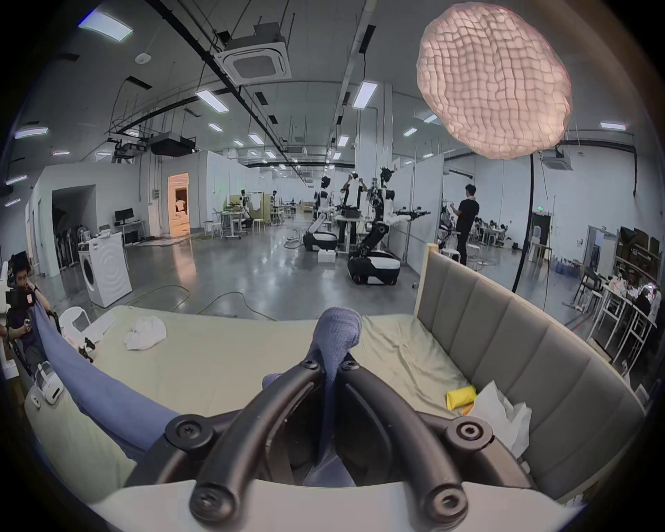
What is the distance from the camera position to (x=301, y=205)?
6.440 meters

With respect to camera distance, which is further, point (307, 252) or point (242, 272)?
point (307, 252)

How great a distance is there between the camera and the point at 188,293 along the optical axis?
2041 millimetres

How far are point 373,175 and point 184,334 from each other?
18.701 feet

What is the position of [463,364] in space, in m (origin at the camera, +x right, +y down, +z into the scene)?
(0.493, 0.373, 0.576)

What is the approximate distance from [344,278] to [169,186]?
7062 millimetres

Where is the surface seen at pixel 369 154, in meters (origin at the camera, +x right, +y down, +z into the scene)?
(1.074, -3.256, 5.070)

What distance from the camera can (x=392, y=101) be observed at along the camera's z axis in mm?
4472

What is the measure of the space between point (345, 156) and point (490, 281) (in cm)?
689.4

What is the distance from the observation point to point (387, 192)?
2.150 m

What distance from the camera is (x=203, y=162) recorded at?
513.9 centimetres

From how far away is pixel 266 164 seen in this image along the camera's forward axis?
19.940 feet

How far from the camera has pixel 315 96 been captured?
447.8cm

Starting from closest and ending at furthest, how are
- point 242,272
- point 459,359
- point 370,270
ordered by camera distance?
point 459,359
point 370,270
point 242,272

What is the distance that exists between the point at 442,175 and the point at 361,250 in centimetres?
145.0

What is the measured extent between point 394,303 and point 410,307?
0.186m

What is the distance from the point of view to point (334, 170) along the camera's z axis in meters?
6.181

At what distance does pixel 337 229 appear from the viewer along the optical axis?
13.785 feet

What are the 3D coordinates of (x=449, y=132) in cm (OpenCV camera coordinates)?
(63.9, -73.3, 78.8)

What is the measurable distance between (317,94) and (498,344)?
265.80 inches

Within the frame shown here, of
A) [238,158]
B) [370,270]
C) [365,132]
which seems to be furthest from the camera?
[238,158]

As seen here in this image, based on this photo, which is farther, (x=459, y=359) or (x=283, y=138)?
(x=283, y=138)

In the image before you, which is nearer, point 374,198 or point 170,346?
point 170,346
